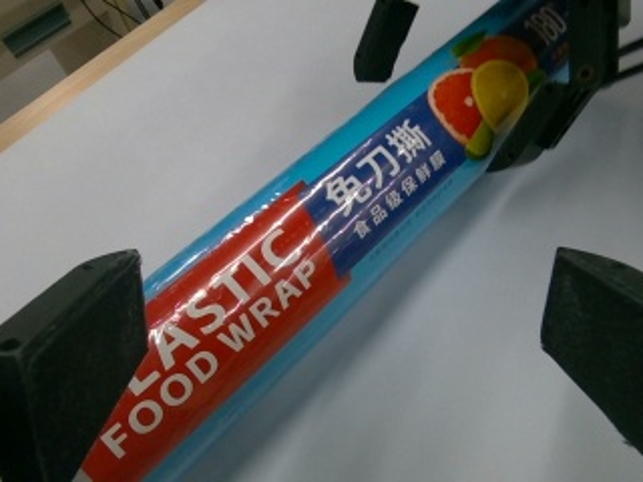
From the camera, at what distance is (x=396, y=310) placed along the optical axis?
185 millimetres

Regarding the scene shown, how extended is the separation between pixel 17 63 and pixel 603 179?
4.523 feet

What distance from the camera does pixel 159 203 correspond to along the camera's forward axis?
25.1 cm

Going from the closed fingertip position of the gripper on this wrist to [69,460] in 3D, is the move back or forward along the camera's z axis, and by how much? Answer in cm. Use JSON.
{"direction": "back", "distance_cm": 4.9}

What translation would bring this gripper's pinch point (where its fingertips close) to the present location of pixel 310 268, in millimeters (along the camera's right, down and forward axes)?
(-7, 2, 34)

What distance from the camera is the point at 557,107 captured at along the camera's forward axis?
168 mm

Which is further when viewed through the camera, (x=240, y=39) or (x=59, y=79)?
(x=59, y=79)

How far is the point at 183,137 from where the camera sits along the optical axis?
0.290 m

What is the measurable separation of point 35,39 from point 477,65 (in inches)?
52.76

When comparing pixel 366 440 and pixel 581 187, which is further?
pixel 581 187

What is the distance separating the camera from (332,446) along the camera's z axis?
156mm

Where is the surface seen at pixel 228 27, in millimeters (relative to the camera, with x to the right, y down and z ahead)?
(-85, -194, 390)

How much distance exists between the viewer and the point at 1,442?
57mm

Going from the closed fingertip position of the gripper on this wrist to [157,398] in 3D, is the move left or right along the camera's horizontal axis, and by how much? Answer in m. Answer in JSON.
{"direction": "left", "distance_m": 0.049}

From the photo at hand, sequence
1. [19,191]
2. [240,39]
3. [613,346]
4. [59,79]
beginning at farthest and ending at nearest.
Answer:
[59,79]
[240,39]
[19,191]
[613,346]

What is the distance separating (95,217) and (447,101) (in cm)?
20.6

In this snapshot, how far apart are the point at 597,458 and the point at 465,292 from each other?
7.0 cm

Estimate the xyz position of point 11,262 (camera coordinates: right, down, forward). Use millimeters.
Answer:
(-181, 12, 243)

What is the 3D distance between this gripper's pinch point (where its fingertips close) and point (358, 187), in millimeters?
53

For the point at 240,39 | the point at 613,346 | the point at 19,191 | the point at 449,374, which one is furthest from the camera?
the point at 240,39

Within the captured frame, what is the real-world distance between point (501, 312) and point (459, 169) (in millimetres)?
59

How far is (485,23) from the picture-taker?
20.1cm

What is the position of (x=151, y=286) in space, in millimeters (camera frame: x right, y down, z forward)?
(-55, 15, 139)

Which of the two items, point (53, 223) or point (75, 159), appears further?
point (75, 159)

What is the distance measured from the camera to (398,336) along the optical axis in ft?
0.584

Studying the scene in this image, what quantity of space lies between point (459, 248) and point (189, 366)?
0.419 ft

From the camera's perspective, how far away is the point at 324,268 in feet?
0.491
